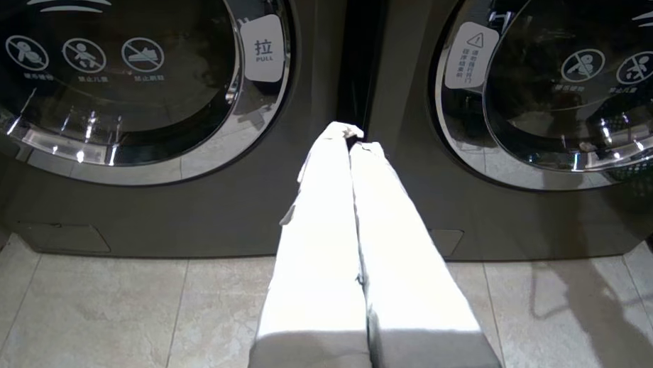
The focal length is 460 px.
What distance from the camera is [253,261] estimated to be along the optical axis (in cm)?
105.0

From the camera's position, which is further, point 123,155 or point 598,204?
point 598,204

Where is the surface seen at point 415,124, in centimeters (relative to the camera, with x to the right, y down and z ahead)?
(13.3, -9.0, 71.6)

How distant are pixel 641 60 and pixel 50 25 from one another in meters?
0.754

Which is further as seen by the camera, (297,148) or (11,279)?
(11,279)

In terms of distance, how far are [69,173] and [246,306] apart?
1.462ft

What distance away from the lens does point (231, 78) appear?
63.4 centimetres

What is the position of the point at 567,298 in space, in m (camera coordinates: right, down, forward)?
(0.520, 0.246, 1.043)

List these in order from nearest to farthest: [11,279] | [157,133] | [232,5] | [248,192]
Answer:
[232,5]
[157,133]
[248,192]
[11,279]

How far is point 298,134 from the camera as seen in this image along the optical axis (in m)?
0.743

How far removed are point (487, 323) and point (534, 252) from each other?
0.191 meters

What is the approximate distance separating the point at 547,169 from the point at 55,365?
0.976 metres

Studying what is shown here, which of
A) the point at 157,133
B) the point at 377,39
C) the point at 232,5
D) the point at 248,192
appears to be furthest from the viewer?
the point at 248,192

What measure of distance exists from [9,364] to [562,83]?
109.0 centimetres

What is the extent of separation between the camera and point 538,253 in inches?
41.52

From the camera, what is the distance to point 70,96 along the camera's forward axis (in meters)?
0.639

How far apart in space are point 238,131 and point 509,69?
1.291ft

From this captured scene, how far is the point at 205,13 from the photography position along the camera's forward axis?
0.551 m

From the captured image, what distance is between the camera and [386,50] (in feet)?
2.045

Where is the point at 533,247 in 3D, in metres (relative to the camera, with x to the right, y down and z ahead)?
(0.441, 0.135, 1.028)

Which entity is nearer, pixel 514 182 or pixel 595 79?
pixel 595 79

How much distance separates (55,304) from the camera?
3.162 ft

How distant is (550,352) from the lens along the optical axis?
0.970 metres
